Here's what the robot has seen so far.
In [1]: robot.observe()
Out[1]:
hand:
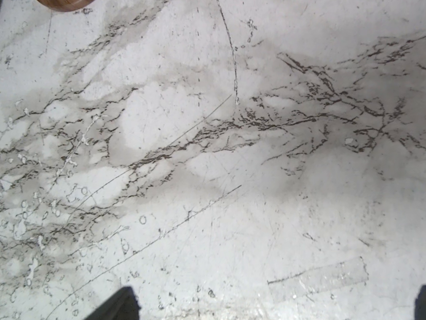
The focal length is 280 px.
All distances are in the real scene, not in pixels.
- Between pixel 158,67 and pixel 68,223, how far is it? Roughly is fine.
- Somewhere around 13 cm.
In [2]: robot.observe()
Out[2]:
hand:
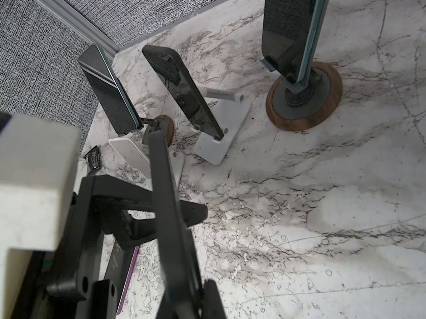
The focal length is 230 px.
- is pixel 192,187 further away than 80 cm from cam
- no
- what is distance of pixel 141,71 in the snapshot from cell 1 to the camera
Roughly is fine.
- 21 cm or so.
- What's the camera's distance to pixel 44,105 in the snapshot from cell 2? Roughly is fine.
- Somewhere near 65 cm.
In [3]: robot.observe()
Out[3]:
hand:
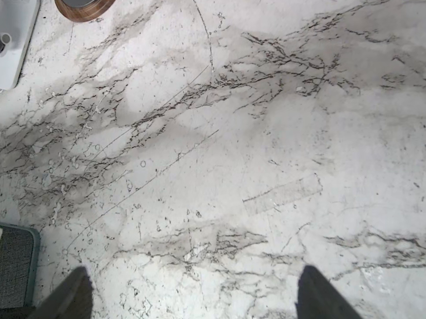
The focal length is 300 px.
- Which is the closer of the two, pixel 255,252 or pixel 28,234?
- Looks like pixel 255,252.
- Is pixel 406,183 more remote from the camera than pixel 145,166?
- no
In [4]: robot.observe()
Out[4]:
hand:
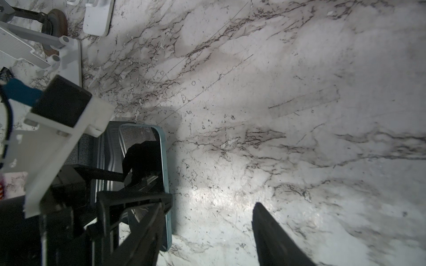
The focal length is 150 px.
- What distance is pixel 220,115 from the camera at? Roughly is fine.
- It's roughly 17 cm from the lens.
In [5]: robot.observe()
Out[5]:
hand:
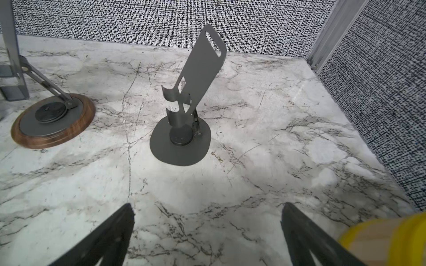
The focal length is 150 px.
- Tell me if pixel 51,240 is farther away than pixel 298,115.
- no
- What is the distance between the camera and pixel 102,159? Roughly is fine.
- I'd estimate 18 cm.
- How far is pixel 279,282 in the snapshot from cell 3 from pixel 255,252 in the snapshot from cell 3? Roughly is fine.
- Approximately 2 cm.
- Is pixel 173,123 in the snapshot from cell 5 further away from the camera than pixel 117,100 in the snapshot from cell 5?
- no
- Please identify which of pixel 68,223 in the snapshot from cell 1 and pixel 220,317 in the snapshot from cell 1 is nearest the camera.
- That's pixel 220,317 in the snapshot from cell 1.
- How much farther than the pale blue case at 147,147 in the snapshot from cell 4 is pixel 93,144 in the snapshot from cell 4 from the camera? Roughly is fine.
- Looks like 9 cm.
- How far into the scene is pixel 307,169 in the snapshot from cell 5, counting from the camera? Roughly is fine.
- Pixel 307,169 in the snapshot from cell 5 sits about 19 cm away.
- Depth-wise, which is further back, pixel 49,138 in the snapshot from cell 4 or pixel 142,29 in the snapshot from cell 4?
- Pixel 142,29 in the snapshot from cell 4 is further.
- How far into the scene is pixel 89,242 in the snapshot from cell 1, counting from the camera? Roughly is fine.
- Roughly 23 cm.
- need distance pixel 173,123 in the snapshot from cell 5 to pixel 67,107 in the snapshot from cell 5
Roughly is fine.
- Around 17 cm.
